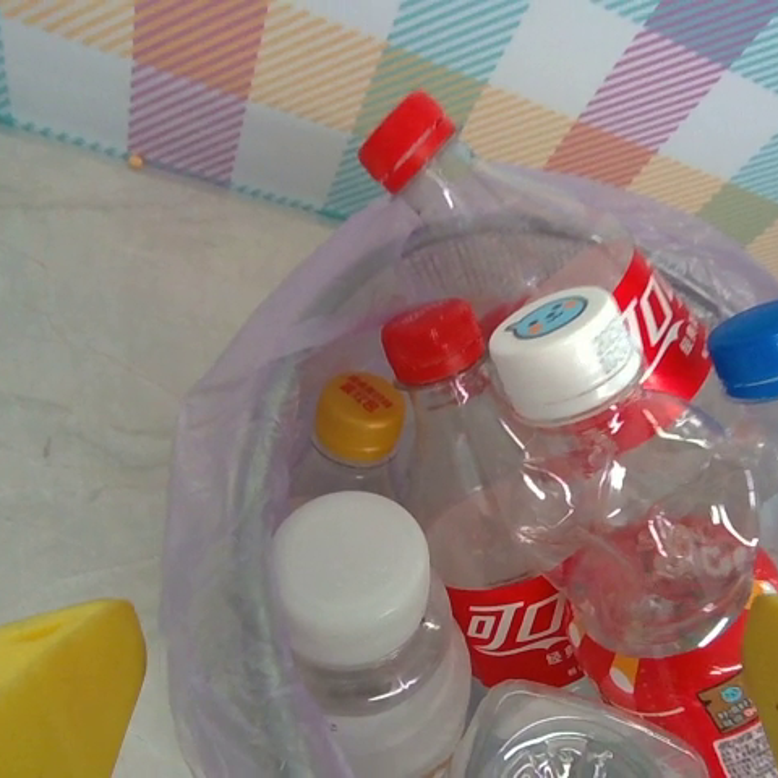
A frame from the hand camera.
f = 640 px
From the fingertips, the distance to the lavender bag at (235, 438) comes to 0.087 meters.
